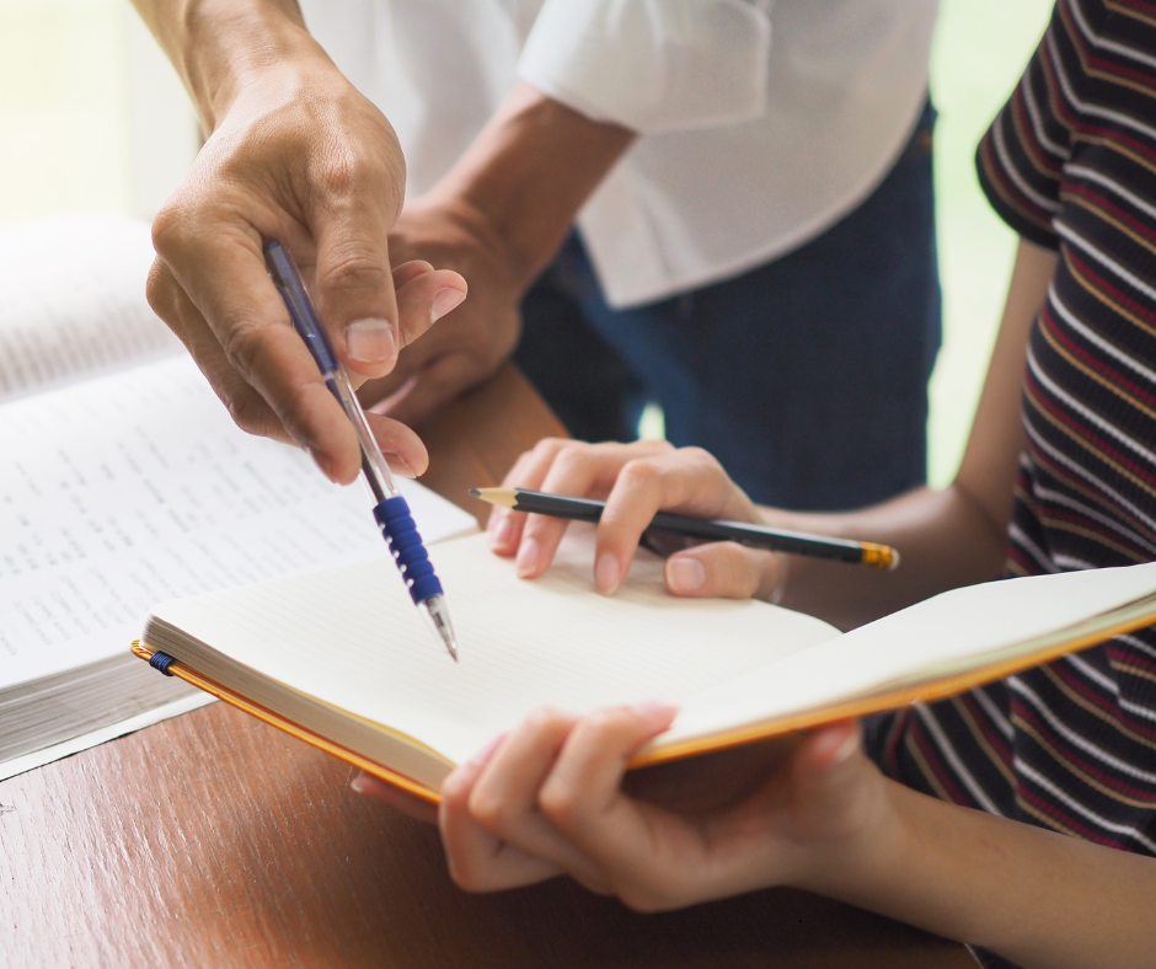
**Question:** Give an estimate of the distance between pixel (180, 760) and the ballpoint pen at (372, 454). (in cm)
**Answer:** About 11.0 cm

**Question:** Let me know whether the blue rubber pen grip is farther from the camera than 20 cm.
**Answer:** Yes

**Question:** Checking: how far is the black pencil from my camera right now? (in cm)
**Answer:** About 55.1 cm

**Question:** Camera-to-multicolored striped sleeve range? (in cm)
**Answer:** About 63.9 cm

**Question:** Camera distance of the ballpoint pen at (372, 454)? (in cm)
**Answer:** About 47.1 cm

**Question:** how far is the blue rubber pen grip at (407, 549) from the transparent pen barrel at (364, 439) in real life
(in cm)
**Answer:** About 4.2 cm

**Question:** Now find how far the multicolored striped sleeve at (1029, 145) is from the book page at (492, 630). (in cm)
**Answer:** About 32.6 cm

**Question:** Any idea how far pixel (617, 678) is from the black pencil at (699, 529)? (in cm)
**Answer:** About 11.4 cm

